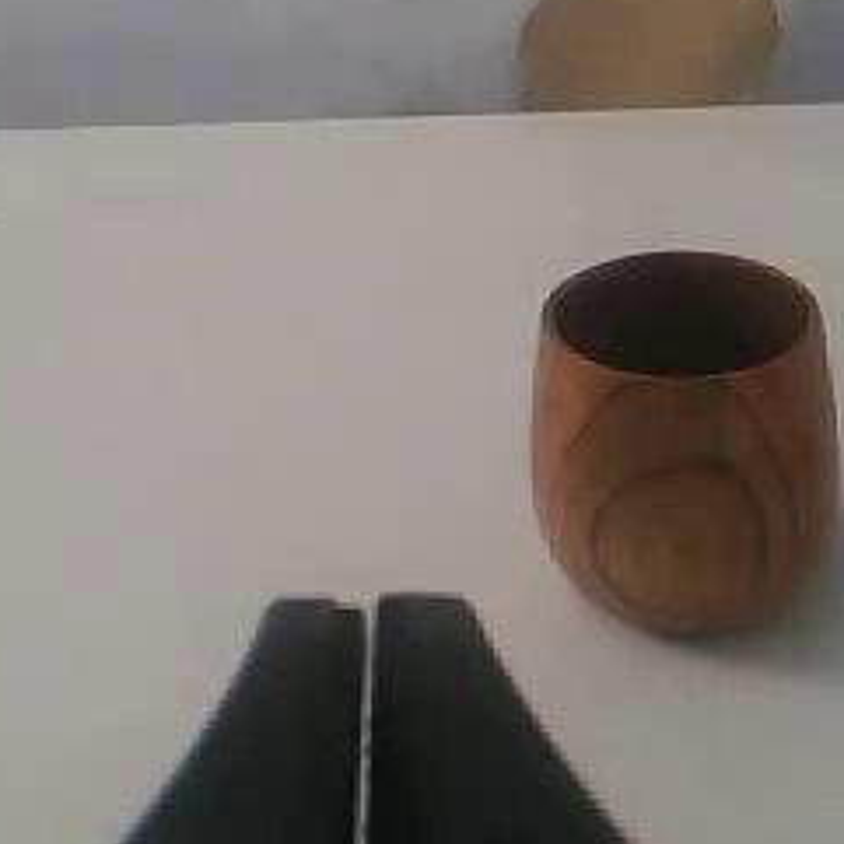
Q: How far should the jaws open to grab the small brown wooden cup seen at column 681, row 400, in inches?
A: 2.8in.
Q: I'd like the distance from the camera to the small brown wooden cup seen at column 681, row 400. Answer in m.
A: 0.387m.
